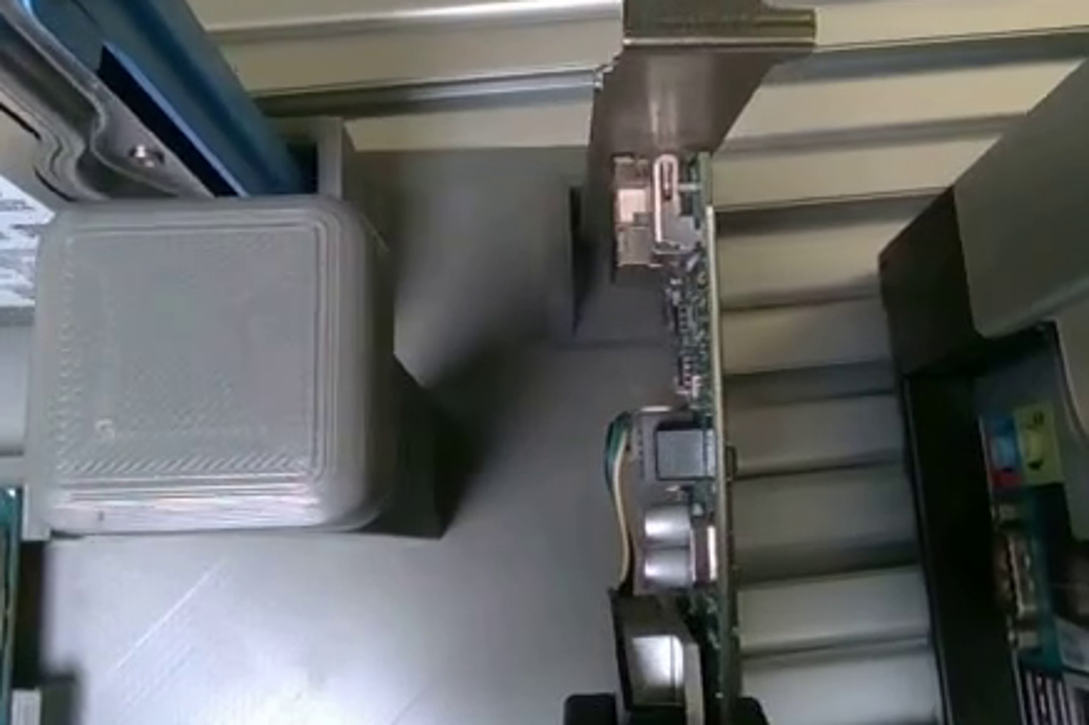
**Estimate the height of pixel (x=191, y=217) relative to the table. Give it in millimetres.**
142mm

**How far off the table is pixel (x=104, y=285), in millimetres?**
142mm

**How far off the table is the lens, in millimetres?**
222mm

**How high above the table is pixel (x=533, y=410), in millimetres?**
0mm

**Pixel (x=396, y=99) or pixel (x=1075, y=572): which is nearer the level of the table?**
Pixel (x=396, y=99)

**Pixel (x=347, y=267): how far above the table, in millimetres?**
140mm

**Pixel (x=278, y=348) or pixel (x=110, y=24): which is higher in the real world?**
Pixel (x=278, y=348)

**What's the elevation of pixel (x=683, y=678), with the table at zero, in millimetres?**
83mm

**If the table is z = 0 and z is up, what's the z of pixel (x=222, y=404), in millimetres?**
142mm

